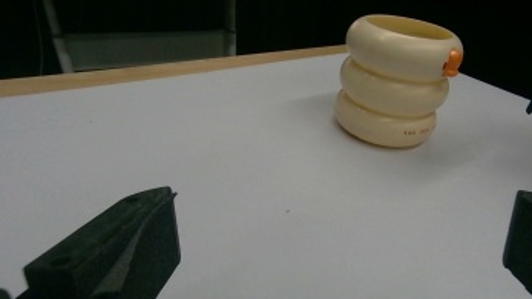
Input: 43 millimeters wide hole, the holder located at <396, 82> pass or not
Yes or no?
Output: No.
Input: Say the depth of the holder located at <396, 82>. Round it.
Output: 0.28 meters.
